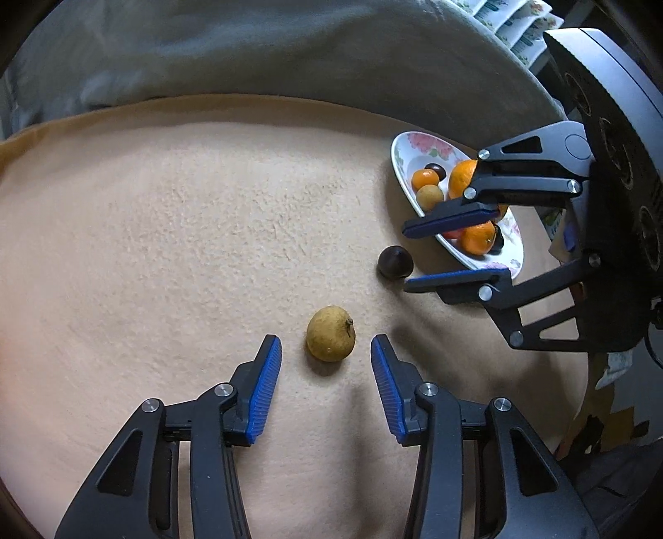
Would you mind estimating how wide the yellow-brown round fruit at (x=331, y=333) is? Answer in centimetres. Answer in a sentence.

Side to side, the width of the yellow-brown round fruit at (x=331, y=333) is about 2.6 cm.

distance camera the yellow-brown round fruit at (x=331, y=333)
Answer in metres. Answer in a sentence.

In camera coordinates, the yellow-brown round fruit at (x=331, y=333) has a depth of 0.123 m.

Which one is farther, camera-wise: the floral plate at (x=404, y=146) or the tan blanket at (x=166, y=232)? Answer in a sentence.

Between the floral plate at (x=404, y=146) and the tan blanket at (x=166, y=232), the object deeper in the scene is the floral plate.

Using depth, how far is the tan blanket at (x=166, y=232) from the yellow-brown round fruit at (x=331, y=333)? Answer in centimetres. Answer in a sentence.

The segment joining the tan blanket at (x=166, y=232) and the yellow-brown round fruit at (x=331, y=333) has a length of 11.8 cm.

